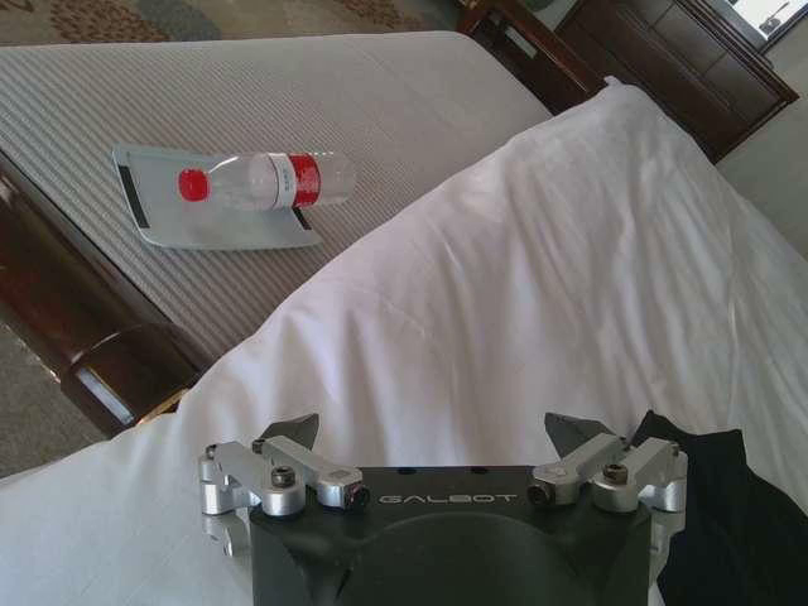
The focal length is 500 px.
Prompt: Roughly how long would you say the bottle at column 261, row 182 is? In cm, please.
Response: About 21.0 centimeters

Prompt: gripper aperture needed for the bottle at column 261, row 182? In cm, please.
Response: About 6.3 centimeters

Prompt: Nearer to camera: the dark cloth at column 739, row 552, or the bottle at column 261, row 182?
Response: The dark cloth

